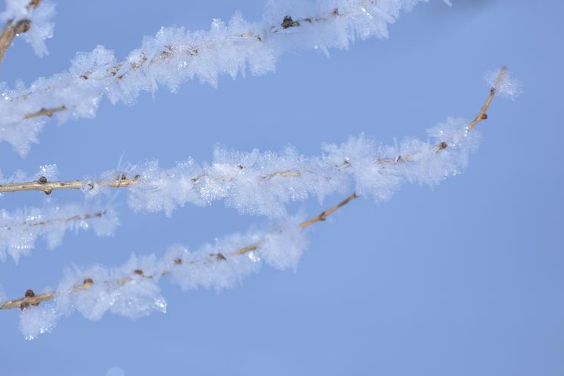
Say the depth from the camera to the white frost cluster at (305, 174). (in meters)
approx. 0.228 meters

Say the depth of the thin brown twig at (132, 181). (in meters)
approx. 0.237 meters

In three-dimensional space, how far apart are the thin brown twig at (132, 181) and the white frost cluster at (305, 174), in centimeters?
approx. 5.3 centimeters

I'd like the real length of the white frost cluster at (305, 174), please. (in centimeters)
approx. 10.4 centimeters

